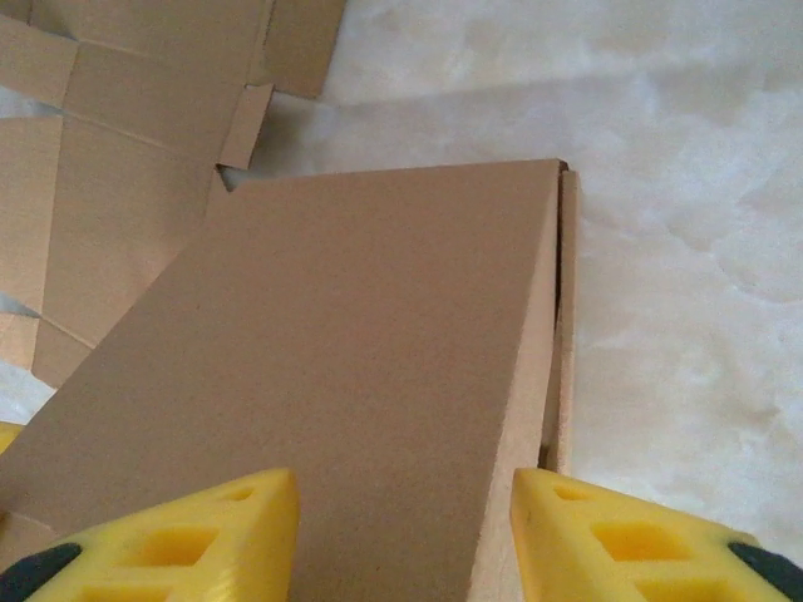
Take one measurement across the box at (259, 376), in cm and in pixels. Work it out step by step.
Physical span ≈ 17.5 cm
Edge pixels: (73, 374), (570, 382)
Span in pixels = √((570 − 73)² + (382 − 374)²) = 497 px
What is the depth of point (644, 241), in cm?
20.8
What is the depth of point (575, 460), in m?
0.23
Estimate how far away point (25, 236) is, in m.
0.37
